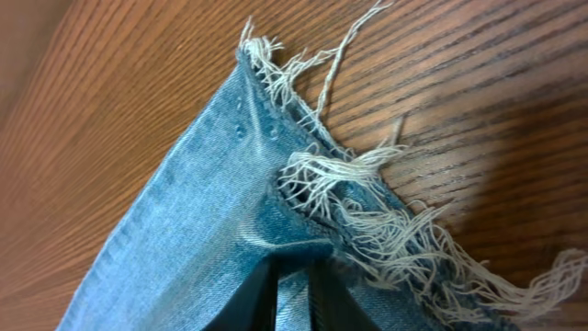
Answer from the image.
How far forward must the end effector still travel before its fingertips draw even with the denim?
That'd be 3.8 cm.
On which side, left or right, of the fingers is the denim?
Left, no doubt.
